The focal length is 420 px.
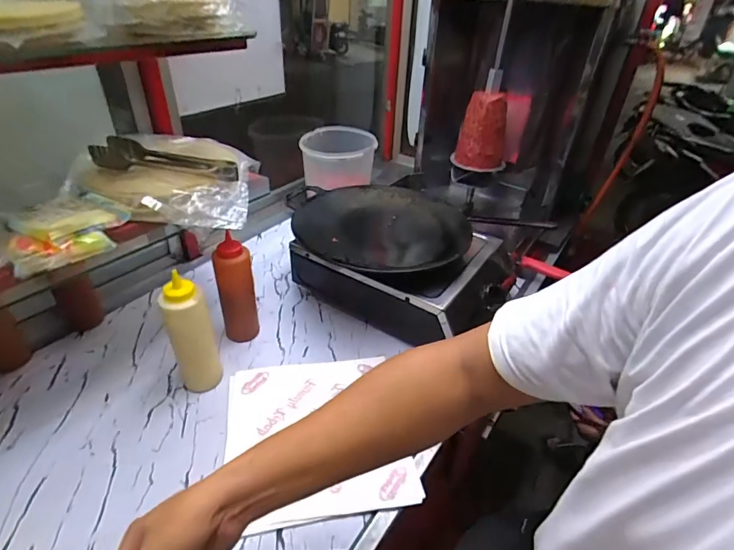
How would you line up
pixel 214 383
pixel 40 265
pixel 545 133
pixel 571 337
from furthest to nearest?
pixel 545 133 → pixel 214 383 → pixel 40 265 → pixel 571 337

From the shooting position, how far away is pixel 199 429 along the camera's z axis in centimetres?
60.9

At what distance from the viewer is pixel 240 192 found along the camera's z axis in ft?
2.03

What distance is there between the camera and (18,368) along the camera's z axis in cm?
69.7

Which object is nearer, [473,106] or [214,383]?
[214,383]

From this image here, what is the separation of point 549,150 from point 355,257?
664mm

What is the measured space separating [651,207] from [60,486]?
9.417 feet

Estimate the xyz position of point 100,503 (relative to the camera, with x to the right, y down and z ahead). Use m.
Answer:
(-0.329, 0.282, 0.516)

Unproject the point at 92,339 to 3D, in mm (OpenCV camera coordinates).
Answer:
(-485, 115, 742)

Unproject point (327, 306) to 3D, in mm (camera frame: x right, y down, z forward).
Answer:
(-78, 63, 837)

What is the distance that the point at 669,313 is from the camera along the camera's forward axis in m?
0.25

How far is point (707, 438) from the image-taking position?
0.22m

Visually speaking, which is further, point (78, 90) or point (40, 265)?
point (78, 90)

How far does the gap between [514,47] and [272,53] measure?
1.724ft

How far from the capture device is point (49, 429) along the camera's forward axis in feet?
1.94

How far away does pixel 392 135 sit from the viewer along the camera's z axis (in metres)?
1.45

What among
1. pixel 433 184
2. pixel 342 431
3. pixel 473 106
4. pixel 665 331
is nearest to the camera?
pixel 665 331

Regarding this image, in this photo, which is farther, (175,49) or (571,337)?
(175,49)

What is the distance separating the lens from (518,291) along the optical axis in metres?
0.89

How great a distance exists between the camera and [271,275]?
92.3cm

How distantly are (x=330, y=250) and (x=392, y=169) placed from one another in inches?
30.51

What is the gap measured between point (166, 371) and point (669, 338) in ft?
2.26

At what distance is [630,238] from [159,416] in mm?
633
